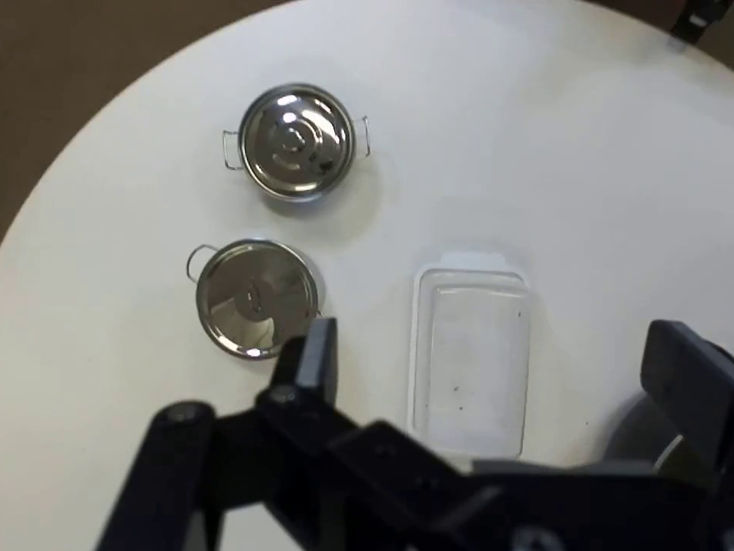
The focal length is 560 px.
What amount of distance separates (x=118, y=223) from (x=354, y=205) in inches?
9.05

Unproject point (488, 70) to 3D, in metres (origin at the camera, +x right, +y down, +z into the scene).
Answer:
(0.109, -0.185, 0.502)

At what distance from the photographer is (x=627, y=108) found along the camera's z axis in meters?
0.49

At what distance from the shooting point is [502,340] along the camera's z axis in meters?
0.51

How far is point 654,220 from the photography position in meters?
0.49

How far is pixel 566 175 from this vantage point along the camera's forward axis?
0.50 meters

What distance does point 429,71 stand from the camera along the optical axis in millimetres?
509

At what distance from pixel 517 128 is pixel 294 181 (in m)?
0.20

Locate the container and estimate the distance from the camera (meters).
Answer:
[478,368], 0.514 meters

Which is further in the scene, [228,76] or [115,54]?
[115,54]

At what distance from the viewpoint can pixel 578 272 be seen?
0.50m

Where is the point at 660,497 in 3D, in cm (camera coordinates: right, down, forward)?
(4.8, 3.6, 9.0)

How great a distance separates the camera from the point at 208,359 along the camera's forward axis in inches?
21.48

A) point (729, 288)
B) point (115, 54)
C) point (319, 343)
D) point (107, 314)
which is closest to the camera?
point (319, 343)

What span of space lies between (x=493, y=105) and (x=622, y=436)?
0.32m

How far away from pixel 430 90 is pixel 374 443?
463mm

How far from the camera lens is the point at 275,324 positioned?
46.1cm
